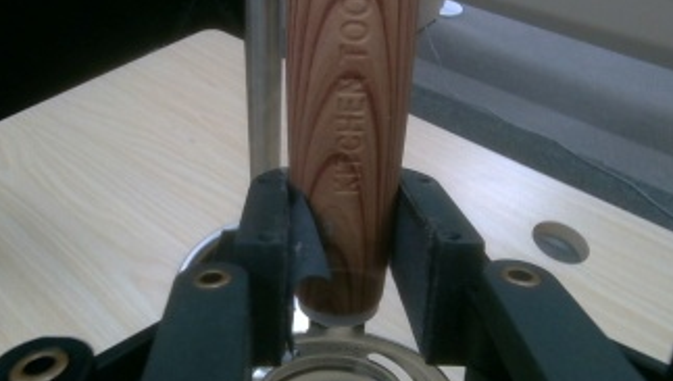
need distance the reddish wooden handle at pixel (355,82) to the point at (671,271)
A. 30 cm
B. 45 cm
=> B
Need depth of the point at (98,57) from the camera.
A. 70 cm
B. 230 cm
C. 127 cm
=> C
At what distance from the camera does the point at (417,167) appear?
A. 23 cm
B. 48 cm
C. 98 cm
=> B
